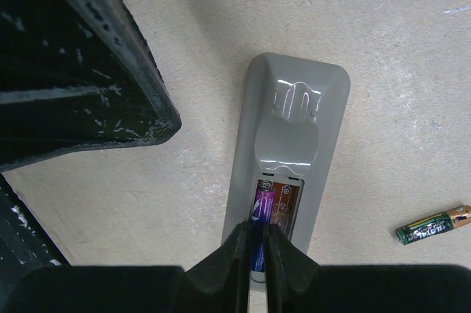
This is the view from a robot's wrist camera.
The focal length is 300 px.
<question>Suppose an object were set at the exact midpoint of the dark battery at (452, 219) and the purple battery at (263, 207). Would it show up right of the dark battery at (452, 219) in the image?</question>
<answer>no</answer>
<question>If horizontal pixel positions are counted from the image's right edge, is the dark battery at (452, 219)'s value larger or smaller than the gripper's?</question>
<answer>smaller</answer>
